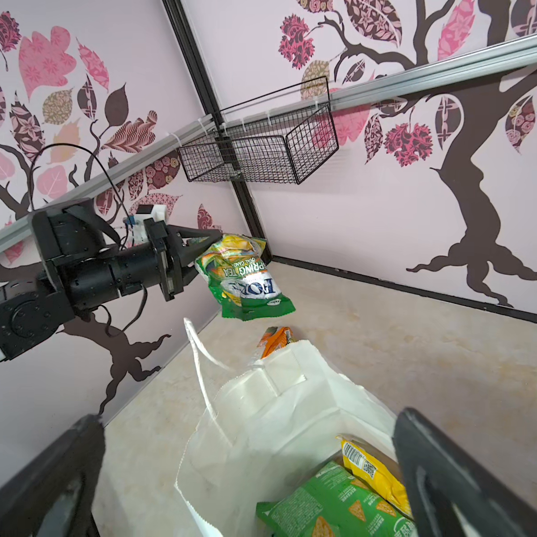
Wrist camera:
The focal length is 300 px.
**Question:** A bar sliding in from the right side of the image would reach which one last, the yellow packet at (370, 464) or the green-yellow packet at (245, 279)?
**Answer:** The green-yellow packet.

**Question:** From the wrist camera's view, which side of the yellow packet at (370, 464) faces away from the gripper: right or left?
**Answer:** Right.

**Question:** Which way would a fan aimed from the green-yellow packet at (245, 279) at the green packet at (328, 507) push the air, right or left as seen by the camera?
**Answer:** Right.

